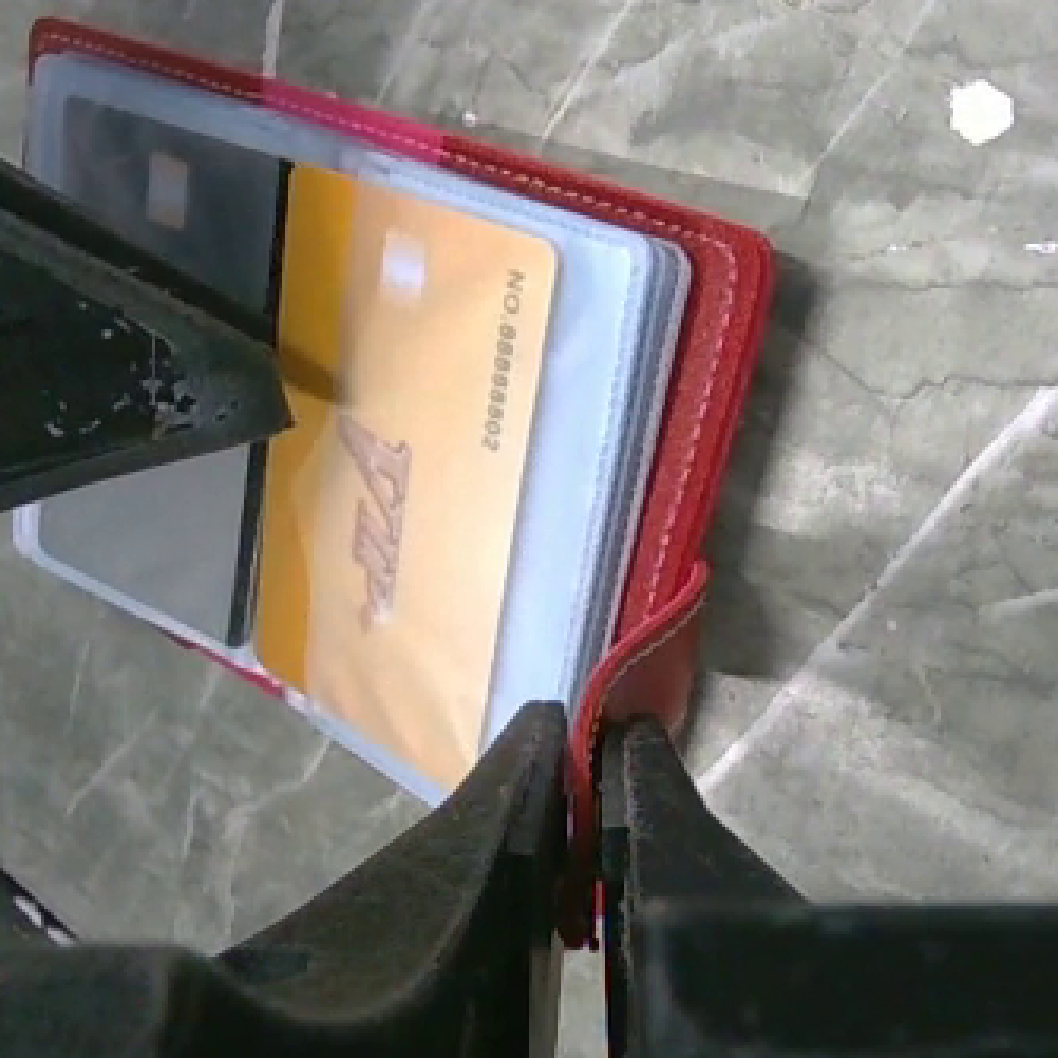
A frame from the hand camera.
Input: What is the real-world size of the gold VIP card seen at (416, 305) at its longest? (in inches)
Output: 3.2 in
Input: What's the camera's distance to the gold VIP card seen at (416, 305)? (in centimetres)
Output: 17.3 cm
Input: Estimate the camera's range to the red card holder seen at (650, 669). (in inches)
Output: 6.1 in
